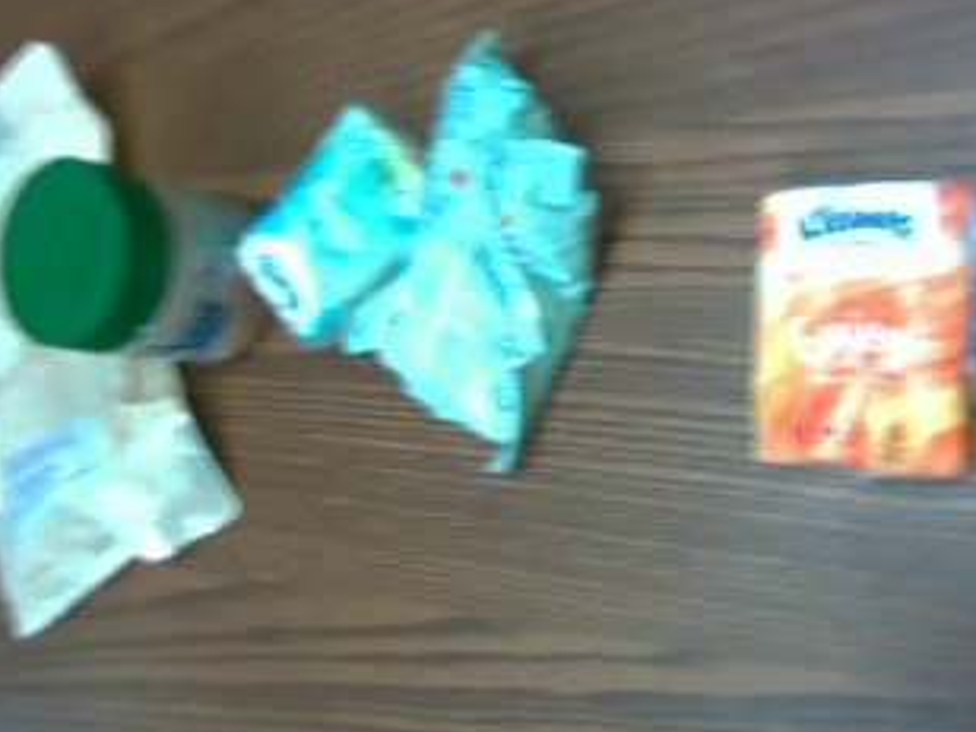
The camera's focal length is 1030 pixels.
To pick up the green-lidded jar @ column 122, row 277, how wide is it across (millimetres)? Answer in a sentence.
In reality, the green-lidded jar @ column 122, row 277 is 83 millimetres wide.

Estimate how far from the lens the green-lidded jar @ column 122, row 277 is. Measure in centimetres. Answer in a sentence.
The distance from the camera to the green-lidded jar @ column 122, row 277 is 33.7 centimetres.

